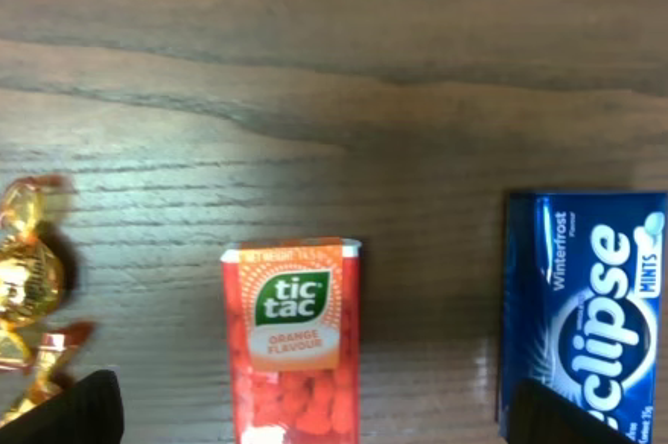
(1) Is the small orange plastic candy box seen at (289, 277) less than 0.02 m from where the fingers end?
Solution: no
